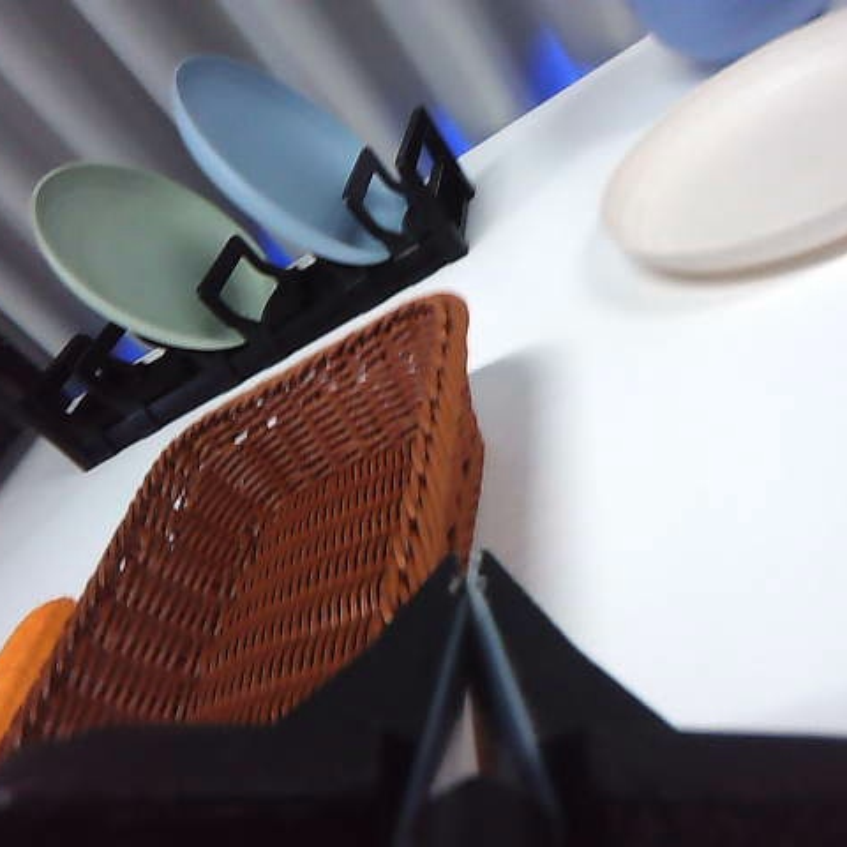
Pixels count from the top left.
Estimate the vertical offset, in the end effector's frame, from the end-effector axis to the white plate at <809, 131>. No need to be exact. It's 6 cm up in the gripper's frame.
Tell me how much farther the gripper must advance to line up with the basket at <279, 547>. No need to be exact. Estimated 24 cm.
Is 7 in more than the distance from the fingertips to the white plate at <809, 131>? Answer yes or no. no
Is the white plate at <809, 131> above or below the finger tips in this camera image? In the camera image, the white plate at <809, 131> is above the finger tips.
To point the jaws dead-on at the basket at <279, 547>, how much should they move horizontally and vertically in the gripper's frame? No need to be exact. Go 10 cm to the left and 13 cm down.
